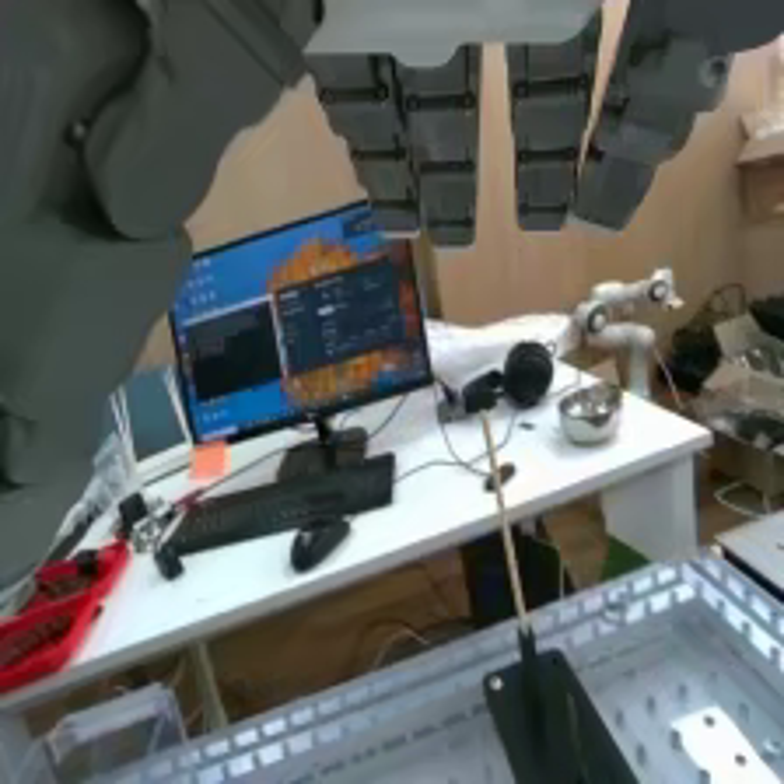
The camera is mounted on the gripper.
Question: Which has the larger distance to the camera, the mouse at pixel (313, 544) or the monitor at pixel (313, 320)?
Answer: I think the monitor.

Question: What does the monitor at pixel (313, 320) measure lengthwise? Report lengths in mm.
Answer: It comes to about 538 millimetres.

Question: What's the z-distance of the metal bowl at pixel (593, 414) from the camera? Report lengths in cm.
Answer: The depth is 82.1 centimetres.

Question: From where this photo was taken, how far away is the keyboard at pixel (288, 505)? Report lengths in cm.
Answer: Depth: 89.9 centimetres.

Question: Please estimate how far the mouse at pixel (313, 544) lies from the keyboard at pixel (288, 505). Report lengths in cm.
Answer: It comes to 18.0 centimetres.

